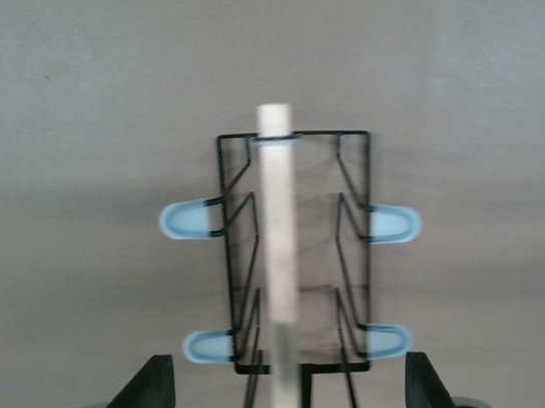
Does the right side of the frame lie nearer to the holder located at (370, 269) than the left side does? yes
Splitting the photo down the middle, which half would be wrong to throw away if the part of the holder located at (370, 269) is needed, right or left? right
